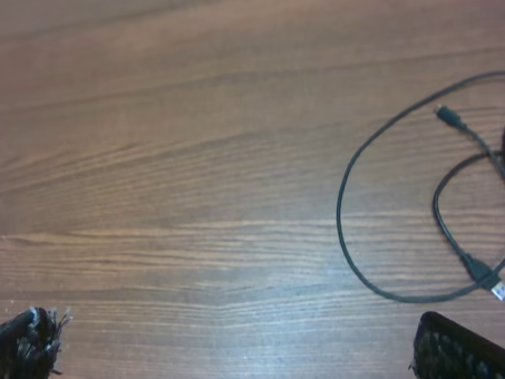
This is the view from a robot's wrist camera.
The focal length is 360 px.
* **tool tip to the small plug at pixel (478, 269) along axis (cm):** 20.9
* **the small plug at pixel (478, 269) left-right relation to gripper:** right
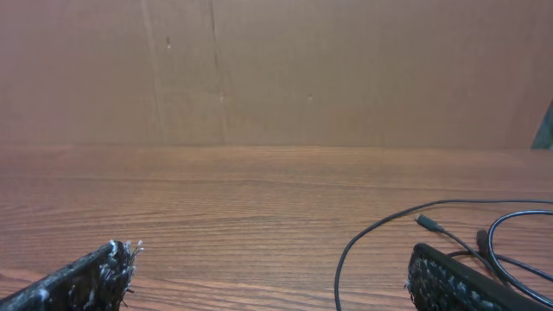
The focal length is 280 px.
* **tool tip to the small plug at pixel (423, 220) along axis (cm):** 24.1
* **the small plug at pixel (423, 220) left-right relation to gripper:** right
